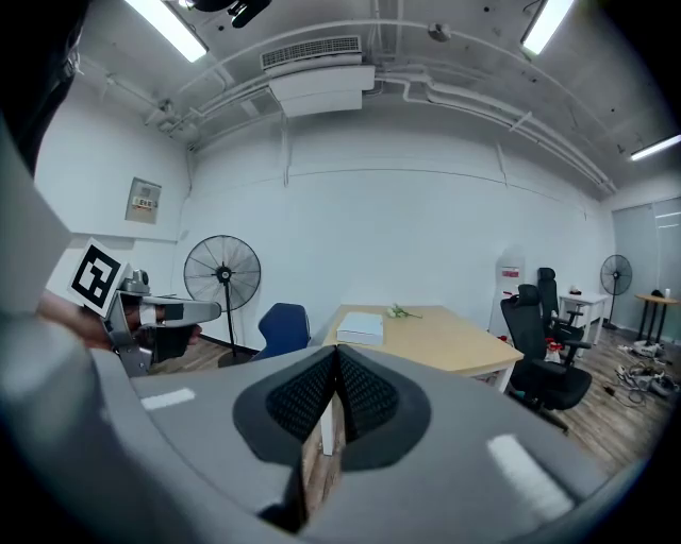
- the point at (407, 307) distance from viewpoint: 163 centimetres
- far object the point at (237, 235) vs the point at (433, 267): The point at (237, 235)
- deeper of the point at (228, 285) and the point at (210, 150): The point at (210, 150)
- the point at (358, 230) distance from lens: 177 centimetres
